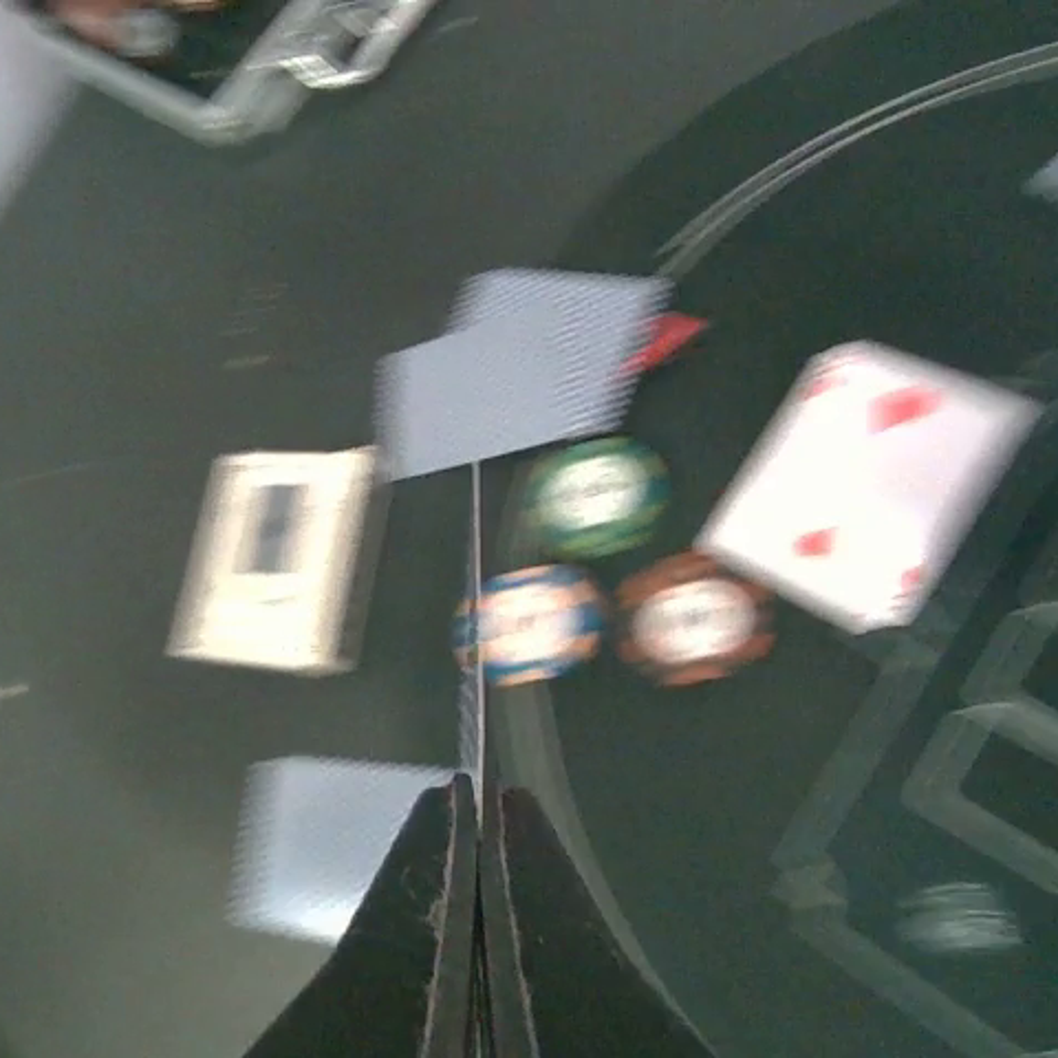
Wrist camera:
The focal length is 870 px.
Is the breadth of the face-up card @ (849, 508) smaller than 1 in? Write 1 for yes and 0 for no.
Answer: 0
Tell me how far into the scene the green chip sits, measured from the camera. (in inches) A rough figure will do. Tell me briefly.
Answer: The z-distance from the camera to the green chip is 12 in.
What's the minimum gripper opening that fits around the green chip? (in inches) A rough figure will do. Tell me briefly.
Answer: Edge to edge, the green chip spans 2 in.
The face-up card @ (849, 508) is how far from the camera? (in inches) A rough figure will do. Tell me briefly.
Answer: Along the camera's viewing axis, the face-up card @ (849, 508) is 11 in out.
